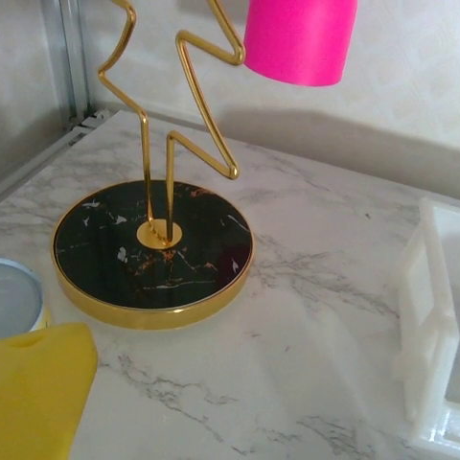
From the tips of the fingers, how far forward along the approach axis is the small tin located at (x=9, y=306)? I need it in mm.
72 millimeters.
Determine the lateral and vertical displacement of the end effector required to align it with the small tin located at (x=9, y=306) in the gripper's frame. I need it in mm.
Left by 138 millimeters, down by 53 millimeters.
